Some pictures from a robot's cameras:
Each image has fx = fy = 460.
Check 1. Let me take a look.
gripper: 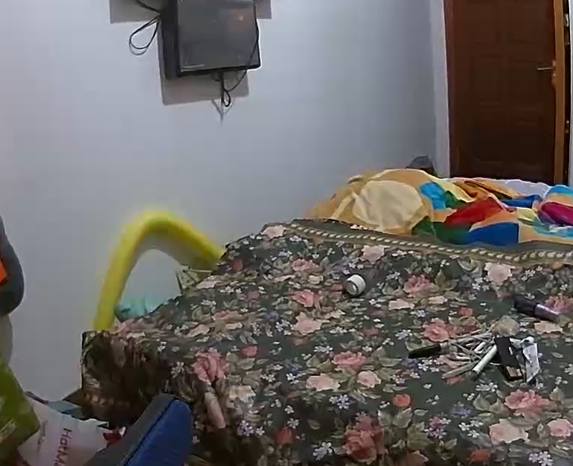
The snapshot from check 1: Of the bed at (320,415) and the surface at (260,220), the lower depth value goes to the bed at (320,415).
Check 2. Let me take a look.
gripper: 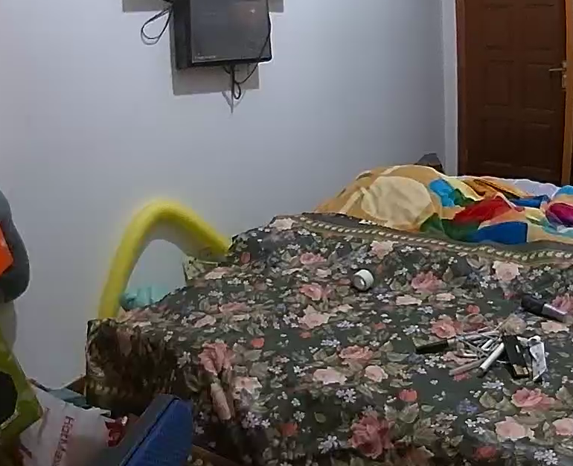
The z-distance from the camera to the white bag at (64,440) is 97.6 centimeters.
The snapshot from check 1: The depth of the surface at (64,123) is 123.4 centimeters.
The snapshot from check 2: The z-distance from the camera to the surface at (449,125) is 310.2 centimeters.
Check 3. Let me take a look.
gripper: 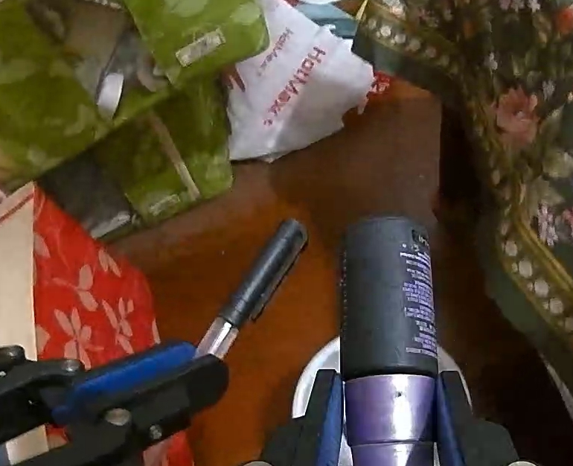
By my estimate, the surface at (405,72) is 44.7 centimeters from the camera.
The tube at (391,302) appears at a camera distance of 10.6 centimeters.
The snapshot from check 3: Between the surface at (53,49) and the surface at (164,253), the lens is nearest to the surface at (53,49).
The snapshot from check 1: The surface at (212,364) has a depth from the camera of 66.3 centimeters.
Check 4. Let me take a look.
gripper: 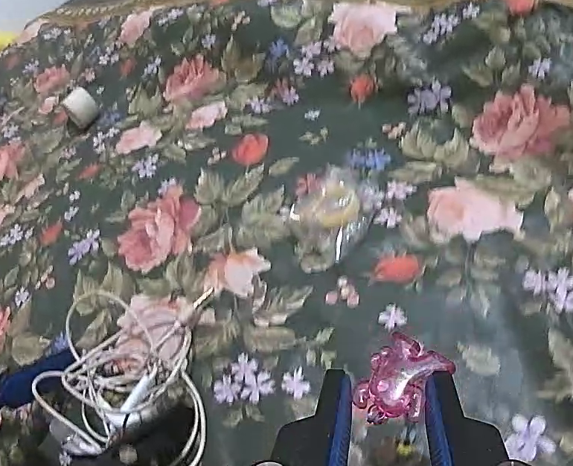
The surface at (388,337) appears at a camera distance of 18.4 centimeters.
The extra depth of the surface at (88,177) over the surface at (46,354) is 10.7 centimeters.
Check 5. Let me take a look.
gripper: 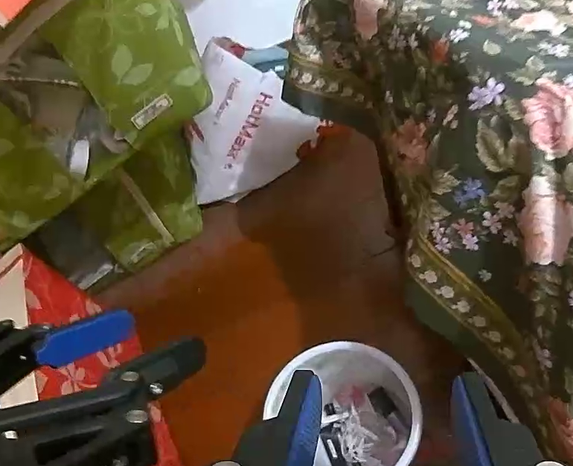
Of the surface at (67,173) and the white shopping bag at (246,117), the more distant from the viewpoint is the white shopping bag at (246,117).
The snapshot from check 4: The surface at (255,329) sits 20.7 centimeters from the camera.
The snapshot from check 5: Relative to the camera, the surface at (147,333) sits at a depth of 84.6 centimeters.
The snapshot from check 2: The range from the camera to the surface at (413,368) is 60.5 centimeters.
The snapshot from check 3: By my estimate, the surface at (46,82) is 47.2 centimeters from the camera.
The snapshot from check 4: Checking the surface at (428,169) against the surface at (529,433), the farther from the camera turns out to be the surface at (428,169).
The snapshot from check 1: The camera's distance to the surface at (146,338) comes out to 75.8 centimeters.
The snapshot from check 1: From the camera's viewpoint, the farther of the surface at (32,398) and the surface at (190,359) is the surface at (32,398).
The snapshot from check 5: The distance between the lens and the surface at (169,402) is 75.9 centimeters.
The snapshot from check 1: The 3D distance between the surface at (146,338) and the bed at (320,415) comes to 35.0 centimeters.
